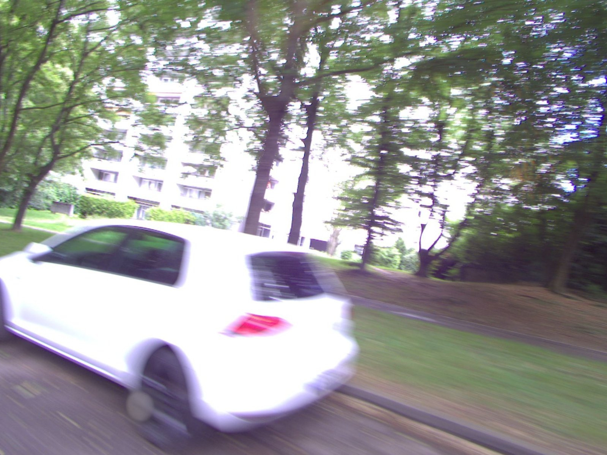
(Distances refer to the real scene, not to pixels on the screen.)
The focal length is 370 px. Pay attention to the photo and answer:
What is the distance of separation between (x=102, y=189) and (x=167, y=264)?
173ft

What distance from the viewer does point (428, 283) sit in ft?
47.2

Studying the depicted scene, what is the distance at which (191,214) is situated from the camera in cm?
4151

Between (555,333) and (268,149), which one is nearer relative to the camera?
(268,149)

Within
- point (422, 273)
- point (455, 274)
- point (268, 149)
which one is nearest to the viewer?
point (268, 149)

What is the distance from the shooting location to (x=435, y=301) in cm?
1177

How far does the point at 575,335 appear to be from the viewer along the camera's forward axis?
933cm

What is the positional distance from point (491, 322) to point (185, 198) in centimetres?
4128

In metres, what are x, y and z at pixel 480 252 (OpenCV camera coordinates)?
(8.59, 1.18, 17.84)

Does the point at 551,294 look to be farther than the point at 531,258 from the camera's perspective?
No

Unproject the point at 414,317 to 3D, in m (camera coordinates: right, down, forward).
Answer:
(2.74, 2.14, 9.08)

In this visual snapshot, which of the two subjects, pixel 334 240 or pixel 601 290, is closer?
pixel 601 290

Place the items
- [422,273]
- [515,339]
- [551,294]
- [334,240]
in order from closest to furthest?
[515,339], [551,294], [422,273], [334,240]

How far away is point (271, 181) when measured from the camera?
297 inches

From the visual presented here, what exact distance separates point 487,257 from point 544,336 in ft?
28.9

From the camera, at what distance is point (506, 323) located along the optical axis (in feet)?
32.6

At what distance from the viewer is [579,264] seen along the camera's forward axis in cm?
1355

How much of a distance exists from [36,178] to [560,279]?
1997 cm

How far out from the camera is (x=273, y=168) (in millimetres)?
7541

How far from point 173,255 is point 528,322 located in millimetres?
10606

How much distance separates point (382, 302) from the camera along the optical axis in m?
11.2

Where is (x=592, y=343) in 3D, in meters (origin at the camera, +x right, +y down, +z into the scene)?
(7.07, 2.73, 8.81)

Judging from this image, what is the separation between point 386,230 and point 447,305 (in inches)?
199
